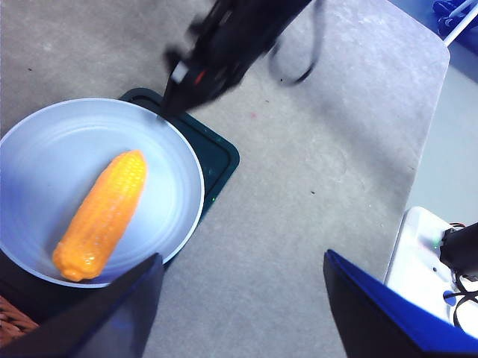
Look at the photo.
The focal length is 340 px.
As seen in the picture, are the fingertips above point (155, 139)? No.
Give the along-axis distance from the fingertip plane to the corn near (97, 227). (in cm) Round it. 16 cm.
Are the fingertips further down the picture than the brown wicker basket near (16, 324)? No.
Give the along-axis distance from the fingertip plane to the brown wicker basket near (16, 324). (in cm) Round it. 9 cm.
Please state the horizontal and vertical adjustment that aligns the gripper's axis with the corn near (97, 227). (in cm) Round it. 13 cm to the left / 7 cm down.
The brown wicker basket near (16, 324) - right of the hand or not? No.
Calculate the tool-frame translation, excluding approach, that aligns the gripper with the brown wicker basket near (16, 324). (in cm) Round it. 16 cm to the left / 11 cm down.
